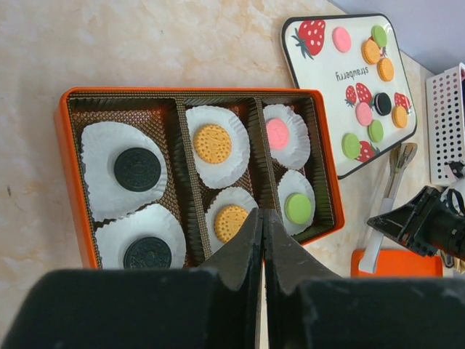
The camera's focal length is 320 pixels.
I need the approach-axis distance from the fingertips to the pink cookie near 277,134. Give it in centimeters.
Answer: 25.0 centimetres along the approach axis.
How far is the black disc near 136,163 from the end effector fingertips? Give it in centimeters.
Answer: About 21.9 centimetres.
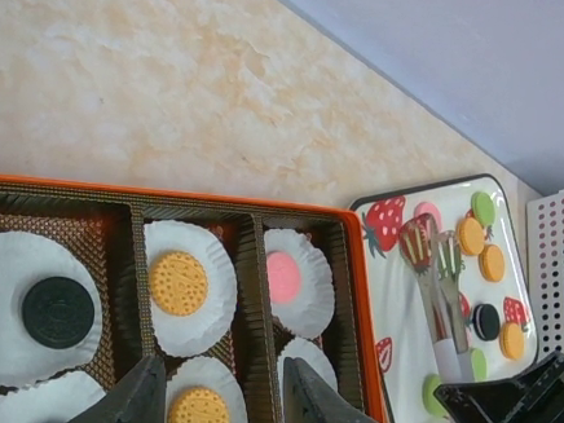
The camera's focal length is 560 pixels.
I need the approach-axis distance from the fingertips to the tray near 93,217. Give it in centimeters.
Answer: 20.3 centimetres along the approach axis.
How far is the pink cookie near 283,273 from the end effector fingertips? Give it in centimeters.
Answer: About 33.7 centimetres.
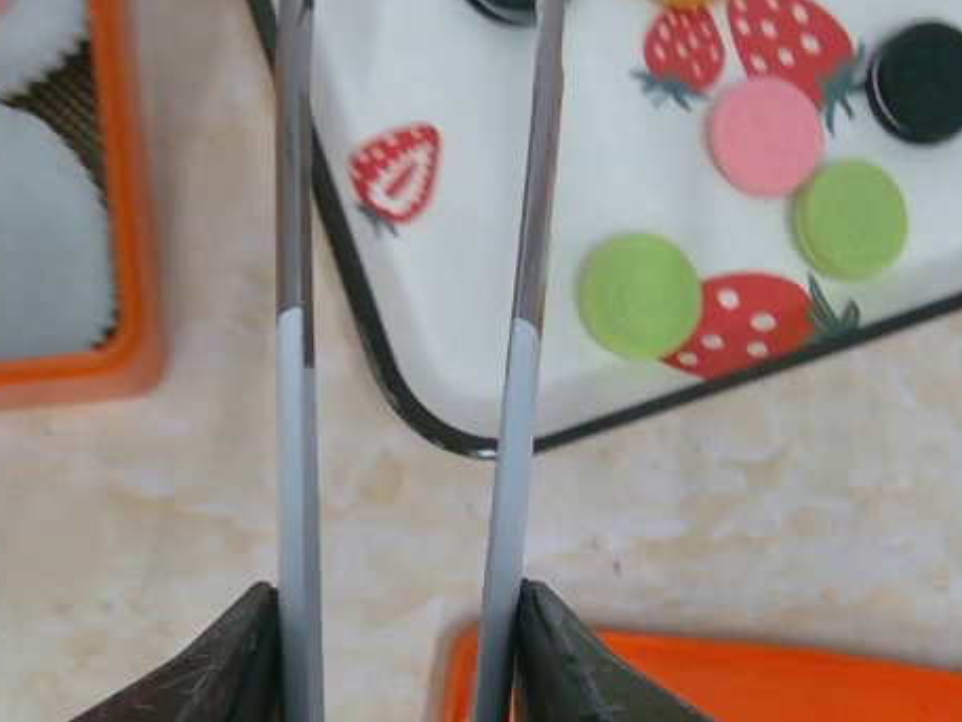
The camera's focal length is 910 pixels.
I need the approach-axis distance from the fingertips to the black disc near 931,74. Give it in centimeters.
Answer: 25.7 centimetres along the approach axis.
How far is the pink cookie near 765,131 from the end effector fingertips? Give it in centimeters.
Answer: About 27.2 centimetres.
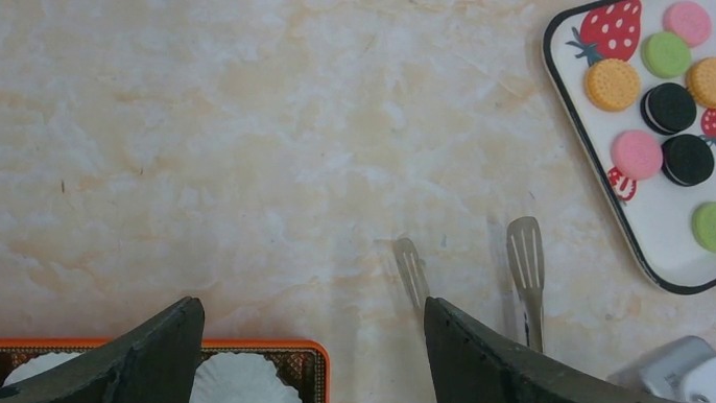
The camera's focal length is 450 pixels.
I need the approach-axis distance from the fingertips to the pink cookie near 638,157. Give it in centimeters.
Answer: 23.3 centimetres along the approach axis.
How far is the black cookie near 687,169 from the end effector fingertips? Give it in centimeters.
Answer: About 41.8 centimetres.
